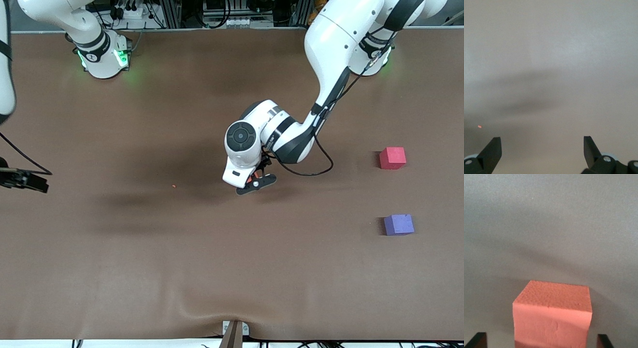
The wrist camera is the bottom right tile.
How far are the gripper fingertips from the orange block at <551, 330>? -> 0.033 metres
